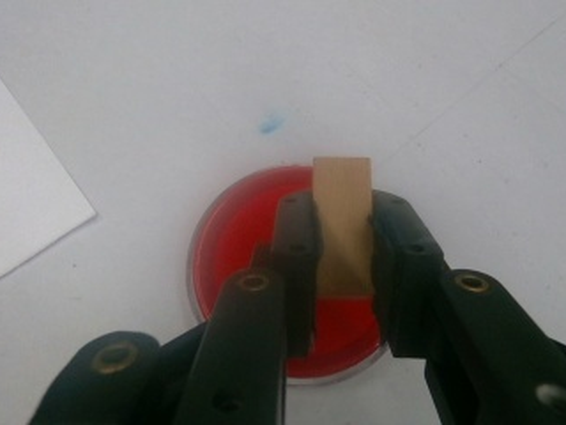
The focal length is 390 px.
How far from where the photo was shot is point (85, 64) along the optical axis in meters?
0.185

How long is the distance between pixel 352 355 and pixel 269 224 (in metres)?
0.054

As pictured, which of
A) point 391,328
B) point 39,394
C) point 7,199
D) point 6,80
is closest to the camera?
point 391,328

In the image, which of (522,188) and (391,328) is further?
(522,188)

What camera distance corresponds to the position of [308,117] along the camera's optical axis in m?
0.176

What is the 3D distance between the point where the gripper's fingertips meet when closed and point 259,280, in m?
0.043

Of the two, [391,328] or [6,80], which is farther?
[6,80]

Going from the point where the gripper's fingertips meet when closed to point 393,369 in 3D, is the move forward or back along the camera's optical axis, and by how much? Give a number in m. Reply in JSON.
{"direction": "forward", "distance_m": 0.023}

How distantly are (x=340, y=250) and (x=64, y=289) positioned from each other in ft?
0.351

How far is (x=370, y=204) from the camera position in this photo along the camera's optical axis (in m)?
0.096

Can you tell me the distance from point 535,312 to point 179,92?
177mm

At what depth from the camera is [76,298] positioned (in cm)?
14.3

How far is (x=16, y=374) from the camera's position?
5.23 inches

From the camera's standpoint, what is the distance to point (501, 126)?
0.177 m

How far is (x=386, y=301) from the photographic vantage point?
0.260 ft

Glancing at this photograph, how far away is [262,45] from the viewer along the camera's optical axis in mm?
192

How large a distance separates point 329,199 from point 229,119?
0.093 meters

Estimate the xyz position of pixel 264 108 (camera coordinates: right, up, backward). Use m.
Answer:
(-0.008, 0.047, -0.177)

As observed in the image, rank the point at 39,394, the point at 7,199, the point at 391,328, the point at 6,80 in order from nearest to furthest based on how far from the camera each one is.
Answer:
the point at 391,328 → the point at 39,394 → the point at 7,199 → the point at 6,80

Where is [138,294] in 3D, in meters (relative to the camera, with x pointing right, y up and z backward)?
(-0.052, -0.030, -0.143)

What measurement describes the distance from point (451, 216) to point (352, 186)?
81mm

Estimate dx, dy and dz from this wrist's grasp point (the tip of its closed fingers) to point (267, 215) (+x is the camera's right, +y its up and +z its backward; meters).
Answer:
(-0.022, 0.005, -0.034)

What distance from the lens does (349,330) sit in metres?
0.126

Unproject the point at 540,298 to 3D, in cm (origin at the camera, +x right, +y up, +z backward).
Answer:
(10.2, -3.4, -14.5)

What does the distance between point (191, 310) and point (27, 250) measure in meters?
0.066

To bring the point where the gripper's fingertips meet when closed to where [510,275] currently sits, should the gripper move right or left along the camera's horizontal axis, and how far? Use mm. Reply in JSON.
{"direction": "right", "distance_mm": 75}

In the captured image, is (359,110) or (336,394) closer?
(336,394)
